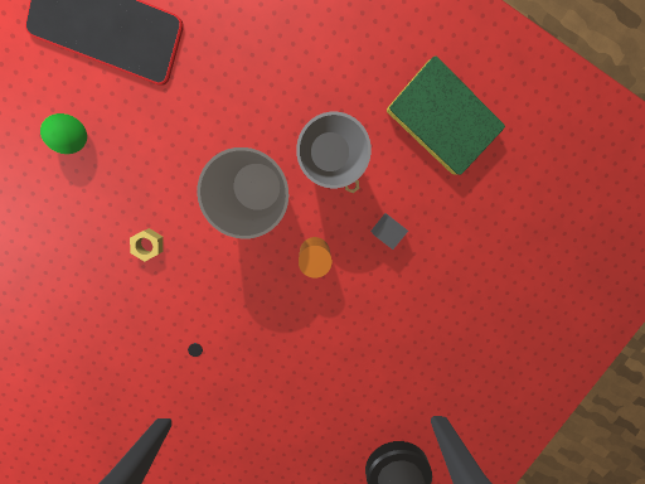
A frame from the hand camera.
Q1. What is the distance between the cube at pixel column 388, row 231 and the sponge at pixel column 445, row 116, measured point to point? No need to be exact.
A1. approximately 14 cm

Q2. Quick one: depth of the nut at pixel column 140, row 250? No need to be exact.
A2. approximately 47 cm

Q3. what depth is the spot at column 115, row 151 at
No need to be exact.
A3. approximately 45 cm

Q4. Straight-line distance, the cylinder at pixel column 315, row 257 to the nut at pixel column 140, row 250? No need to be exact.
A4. approximately 21 cm

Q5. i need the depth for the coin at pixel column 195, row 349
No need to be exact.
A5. approximately 50 cm

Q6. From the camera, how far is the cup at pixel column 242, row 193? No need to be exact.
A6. approximately 46 cm

